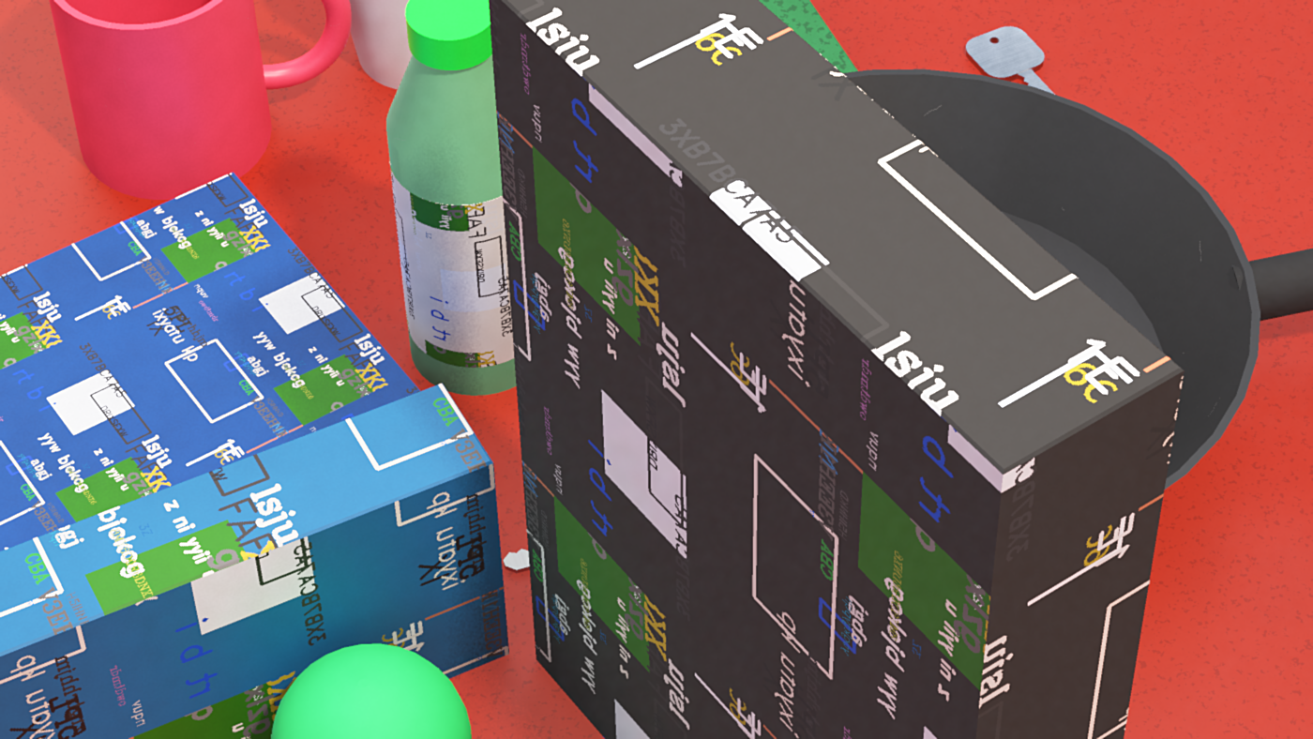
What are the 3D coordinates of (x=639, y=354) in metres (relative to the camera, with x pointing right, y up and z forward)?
(-0.005, 0.004, 0.826)

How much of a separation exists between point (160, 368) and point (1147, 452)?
0.46 meters

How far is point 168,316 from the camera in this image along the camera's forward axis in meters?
1.09

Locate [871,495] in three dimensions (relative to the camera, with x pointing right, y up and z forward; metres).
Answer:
(0.053, -0.031, 0.744)

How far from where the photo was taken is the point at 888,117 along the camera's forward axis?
0.76 m

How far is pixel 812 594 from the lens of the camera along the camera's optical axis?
0.80 metres

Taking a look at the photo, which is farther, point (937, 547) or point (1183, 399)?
point (1183, 399)

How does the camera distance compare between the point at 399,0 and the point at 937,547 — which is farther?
the point at 399,0

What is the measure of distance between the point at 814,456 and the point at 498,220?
301 mm

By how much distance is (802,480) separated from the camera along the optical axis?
774mm

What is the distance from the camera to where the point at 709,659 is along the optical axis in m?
0.88

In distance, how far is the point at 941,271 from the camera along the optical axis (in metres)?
0.73

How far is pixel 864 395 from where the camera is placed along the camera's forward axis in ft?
2.37

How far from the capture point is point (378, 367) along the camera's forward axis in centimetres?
107.6

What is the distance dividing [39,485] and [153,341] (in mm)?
74

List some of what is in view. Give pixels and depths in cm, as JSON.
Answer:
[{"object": "bottle", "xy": [451, 201], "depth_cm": 102.6}]

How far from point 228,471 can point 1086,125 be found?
1.210ft

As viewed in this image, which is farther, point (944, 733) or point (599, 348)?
point (599, 348)
